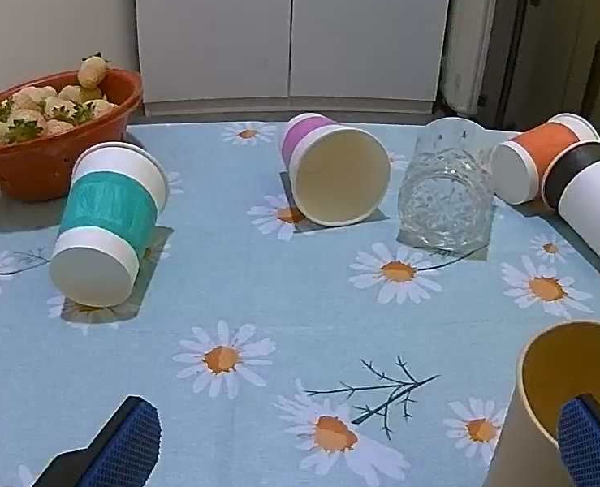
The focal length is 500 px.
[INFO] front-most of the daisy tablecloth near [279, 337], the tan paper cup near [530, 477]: The tan paper cup.
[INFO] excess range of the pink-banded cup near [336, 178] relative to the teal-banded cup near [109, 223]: 7.5 cm.
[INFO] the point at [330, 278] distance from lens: 32.7 cm.
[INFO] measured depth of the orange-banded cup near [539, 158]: 37.4 cm.
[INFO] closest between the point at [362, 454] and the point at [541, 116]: The point at [362, 454].
